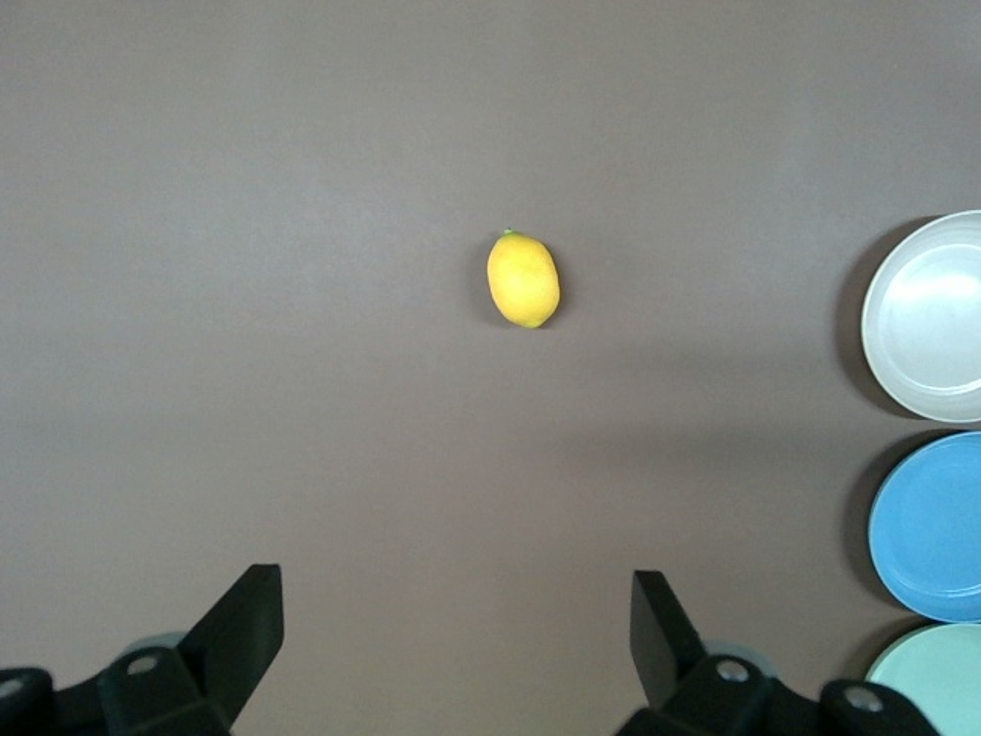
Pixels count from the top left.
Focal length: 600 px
From where this photo was taken, how far away is the yellow lemon at (523,276), in centimeters? Digits only. Answer: 52.4
The yellow lemon at (523,276) less wide than 10 cm? Return a boolean. Answer: True
